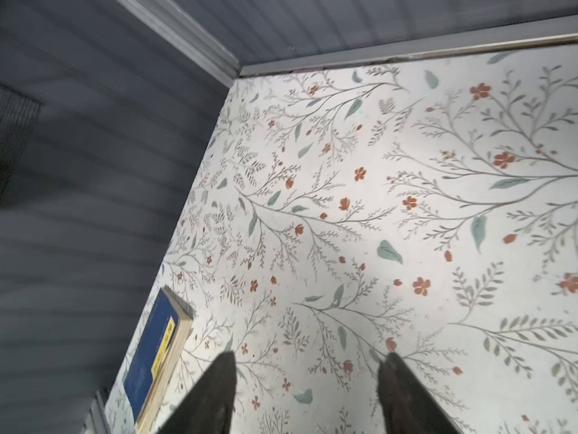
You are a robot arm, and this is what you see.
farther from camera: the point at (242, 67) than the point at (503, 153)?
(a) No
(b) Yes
(b) Yes

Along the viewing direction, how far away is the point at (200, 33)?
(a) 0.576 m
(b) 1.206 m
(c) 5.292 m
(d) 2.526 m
(a) 0.576 m

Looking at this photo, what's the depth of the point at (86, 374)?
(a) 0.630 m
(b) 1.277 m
(a) 0.630 m

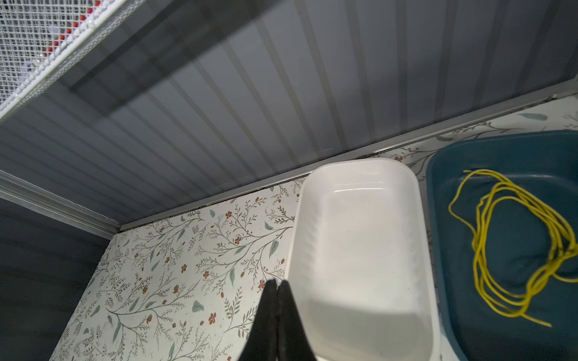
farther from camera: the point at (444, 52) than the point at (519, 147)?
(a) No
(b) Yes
(b) Yes

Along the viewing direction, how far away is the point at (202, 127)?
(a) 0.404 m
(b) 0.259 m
(a) 0.404 m

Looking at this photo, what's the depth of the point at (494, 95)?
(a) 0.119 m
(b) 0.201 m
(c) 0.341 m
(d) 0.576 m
(c) 0.341 m

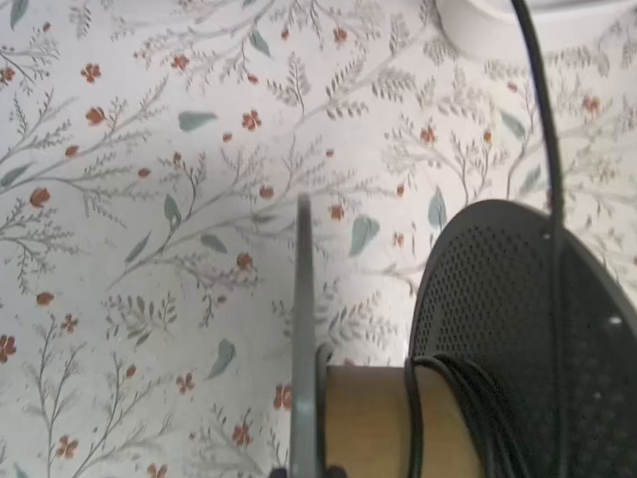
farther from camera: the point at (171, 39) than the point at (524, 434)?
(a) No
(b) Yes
(b) Yes

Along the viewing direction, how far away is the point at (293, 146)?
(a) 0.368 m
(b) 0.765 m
(a) 0.368 m

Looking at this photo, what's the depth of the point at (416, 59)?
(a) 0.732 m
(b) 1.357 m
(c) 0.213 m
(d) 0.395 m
(d) 0.395 m

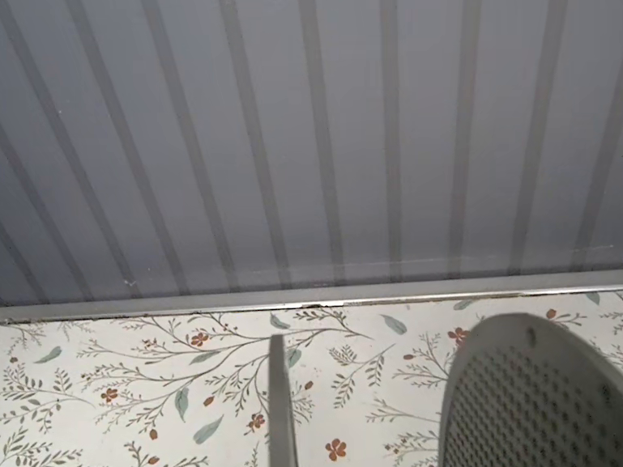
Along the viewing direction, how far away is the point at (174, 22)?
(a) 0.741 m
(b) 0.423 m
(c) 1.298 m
(b) 0.423 m

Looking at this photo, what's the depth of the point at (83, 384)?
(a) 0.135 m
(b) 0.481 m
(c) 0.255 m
(b) 0.481 m

